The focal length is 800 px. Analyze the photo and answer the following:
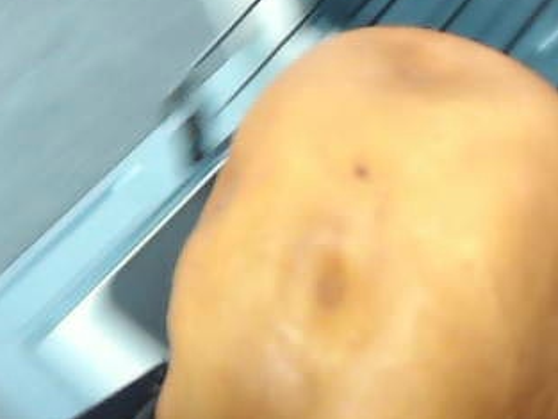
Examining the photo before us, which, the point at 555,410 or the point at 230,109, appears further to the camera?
the point at 230,109

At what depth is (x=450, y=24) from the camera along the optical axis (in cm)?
28.3

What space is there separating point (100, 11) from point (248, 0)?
0.150 meters

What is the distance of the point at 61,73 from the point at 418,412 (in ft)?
1.188

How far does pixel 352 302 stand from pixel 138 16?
36.0cm

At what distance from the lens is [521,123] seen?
0.093 m

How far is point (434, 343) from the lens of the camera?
81mm

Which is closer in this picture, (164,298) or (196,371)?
(196,371)

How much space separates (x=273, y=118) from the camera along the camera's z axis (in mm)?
101

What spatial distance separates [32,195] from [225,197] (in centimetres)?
29.5

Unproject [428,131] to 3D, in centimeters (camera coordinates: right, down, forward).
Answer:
(1.7, -0.9, 9.0)

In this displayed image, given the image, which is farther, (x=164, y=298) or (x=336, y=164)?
(x=164, y=298)

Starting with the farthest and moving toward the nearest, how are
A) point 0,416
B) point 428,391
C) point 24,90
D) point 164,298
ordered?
point 24,90
point 0,416
point 164,298
point 428,391

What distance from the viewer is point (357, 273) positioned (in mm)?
84

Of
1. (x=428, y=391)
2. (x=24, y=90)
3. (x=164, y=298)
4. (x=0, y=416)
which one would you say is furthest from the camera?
(x=24, y=90)

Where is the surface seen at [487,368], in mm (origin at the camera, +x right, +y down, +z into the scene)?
(22, 17, 82)

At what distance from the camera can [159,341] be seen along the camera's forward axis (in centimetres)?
29.3

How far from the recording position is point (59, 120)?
39.6 cm

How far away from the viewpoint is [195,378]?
0.093 m

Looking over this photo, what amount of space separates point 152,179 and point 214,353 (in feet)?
0.820

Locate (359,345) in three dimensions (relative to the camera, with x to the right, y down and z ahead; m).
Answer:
(0.008, 0.014, 0.082)

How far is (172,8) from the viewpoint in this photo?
41.6cm
